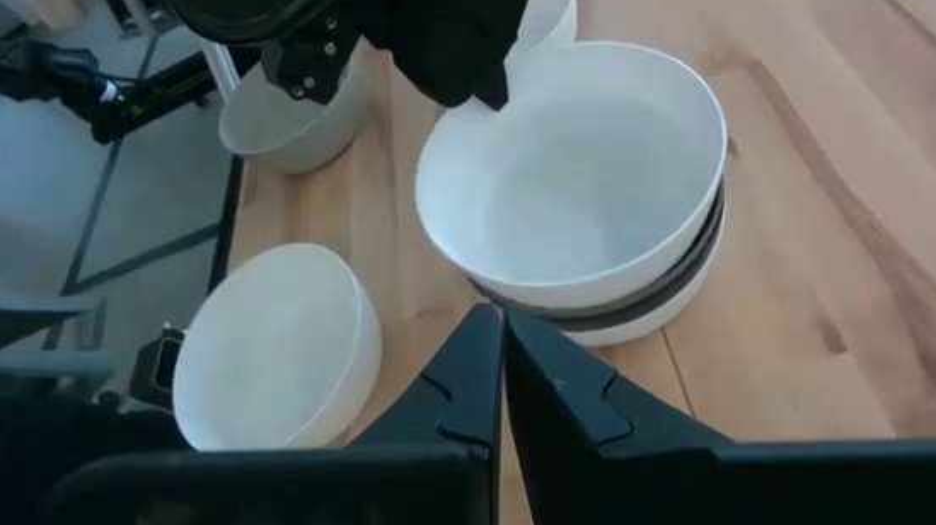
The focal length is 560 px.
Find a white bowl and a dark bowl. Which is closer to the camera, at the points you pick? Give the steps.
White bowl: at (589, 167), depth ≈ 32.5 cm
Dark bowl: at (679, 275), depth ≈ 26.6 cm
Comparison: 26.6 < 32.5
Closer to the camera: dark bowl
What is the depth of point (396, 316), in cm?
42.4
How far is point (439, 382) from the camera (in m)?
0.07
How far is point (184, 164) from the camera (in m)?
2.16
